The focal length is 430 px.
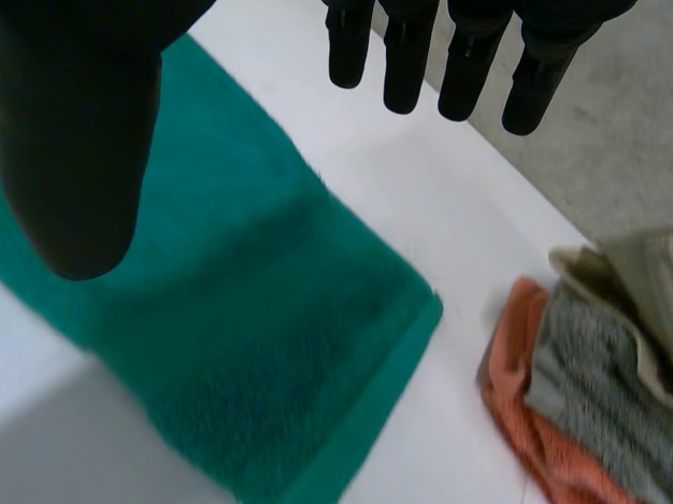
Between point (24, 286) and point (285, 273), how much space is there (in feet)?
0.413

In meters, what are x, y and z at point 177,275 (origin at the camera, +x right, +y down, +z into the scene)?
(-0.079, 0.012, 0.211)

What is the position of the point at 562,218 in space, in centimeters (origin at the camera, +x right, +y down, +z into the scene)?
(31.9, -4.7, 59.7)

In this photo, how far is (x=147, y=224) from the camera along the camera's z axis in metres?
0.219

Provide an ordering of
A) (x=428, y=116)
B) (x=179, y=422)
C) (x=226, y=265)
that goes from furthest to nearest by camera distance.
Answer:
(x=428, y=116)
(x=226, y=265)
(x=179, y=422)

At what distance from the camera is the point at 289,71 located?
15.64 inches

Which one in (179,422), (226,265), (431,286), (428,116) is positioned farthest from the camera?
(428,116)

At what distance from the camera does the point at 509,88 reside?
57.9 centimetres

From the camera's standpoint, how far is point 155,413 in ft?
0.560

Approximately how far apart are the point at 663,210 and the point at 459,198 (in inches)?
12.44

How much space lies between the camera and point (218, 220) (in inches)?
9.63

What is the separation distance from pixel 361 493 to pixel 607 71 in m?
0.564

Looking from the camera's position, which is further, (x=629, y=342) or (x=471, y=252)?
(x=471, y=252)

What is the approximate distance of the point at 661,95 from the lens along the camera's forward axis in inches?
19.74

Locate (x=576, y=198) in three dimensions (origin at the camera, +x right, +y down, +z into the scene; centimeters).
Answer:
(33.7, -7.5, 59.3)

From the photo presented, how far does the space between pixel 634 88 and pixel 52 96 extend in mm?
630

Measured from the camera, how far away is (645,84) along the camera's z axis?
50.5cm

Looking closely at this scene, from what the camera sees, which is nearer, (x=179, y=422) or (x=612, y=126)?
(x=179, y=422)

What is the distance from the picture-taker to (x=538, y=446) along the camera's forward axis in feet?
0.827

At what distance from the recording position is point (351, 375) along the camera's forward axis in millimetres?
232

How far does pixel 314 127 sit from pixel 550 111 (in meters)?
0.376

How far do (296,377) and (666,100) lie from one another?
0.558m

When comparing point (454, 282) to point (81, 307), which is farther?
point (454, 282)
